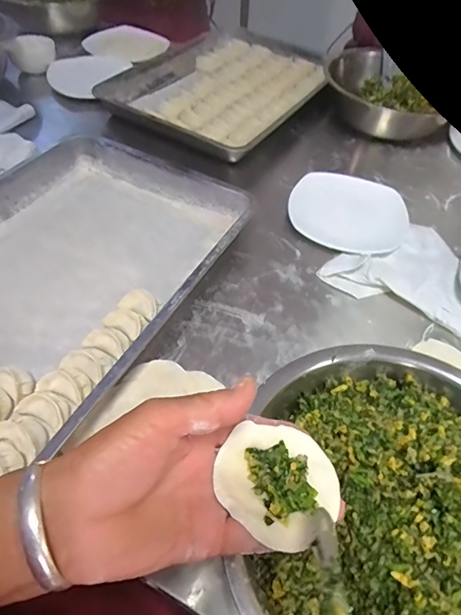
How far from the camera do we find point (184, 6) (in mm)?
1256

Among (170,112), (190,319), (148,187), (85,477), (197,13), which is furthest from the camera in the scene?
(197,13)

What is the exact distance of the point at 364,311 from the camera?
0.54 m

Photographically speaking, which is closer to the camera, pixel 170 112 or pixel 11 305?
pixel 11 305

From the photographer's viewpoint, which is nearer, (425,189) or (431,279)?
(431,279)

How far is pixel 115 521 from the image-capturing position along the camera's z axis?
0.19 m

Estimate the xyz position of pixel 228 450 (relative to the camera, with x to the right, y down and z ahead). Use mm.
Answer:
(-1, 88, 255)

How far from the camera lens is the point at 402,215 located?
25.07 inches

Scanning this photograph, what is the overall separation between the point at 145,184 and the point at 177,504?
1.830 feet

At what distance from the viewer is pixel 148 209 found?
25.74 inches

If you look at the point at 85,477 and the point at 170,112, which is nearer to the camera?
the point at 85,477

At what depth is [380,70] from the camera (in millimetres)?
920

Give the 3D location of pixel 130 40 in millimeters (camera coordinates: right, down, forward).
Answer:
(-243, -645, 1020)

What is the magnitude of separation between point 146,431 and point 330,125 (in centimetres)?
82.9

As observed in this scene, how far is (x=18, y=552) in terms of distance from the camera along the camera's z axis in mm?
187

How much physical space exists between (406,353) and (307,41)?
5.564 feet

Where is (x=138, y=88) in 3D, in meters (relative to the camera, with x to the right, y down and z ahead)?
(-0.190, -0.451, 0.868)

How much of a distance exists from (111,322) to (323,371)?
0.25 metres

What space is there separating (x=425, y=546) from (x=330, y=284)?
34.0 centimetres

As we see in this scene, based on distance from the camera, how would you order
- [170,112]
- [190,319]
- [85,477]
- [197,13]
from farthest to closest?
[197,13], [170,112], [190,319], [85,477]

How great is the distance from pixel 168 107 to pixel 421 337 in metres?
0.62

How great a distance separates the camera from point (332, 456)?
0.34 metres

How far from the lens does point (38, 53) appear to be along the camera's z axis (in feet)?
2.82
